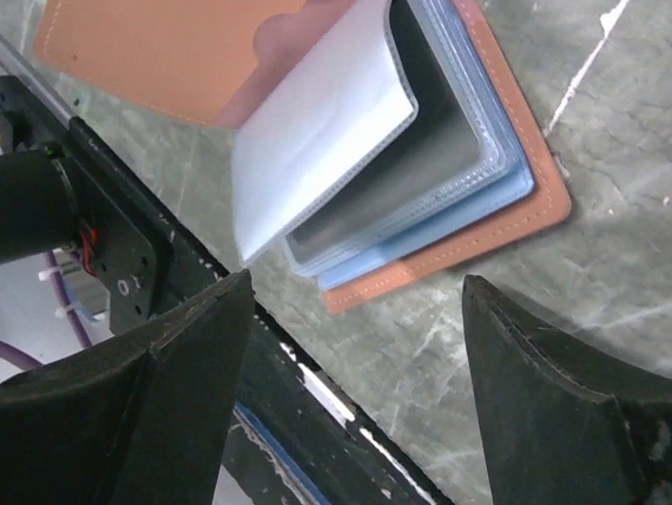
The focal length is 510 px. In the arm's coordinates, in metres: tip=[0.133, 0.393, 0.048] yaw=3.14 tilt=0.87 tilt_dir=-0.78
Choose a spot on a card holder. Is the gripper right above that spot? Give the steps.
Card holder: pixel (160, 21)
Spot straight below the gripper: (405, 259)
Gap right in the picture ≈ -0.059 m
Gap up in the picture ≈ 0.073 m
Picture right, in the arm's axes = (cos(yaw), sin(yaw)) = (cos(3.14), sin(3.14)) = (-1.000, 0.002)
Picture up, in the arm's axes = (-sin(yaw), cos(yaw)) = (-0.002, -1.000)
Move = gap right × picture right + gap up × picture up = -0.059 × (-1.000, 0.002) + 0.073 × (-0.002, -1.000) = (0.059, -0.073) m
Target = tip + move = (0.133, 0.393) + (0.059, -0.073) = (0.192, 0.320) m
Distance to move = √(0.059² + (-0.073)²) = 0.094 m
Lined up (within 0.02 m)? 0.094 ≥ 0.02, so no
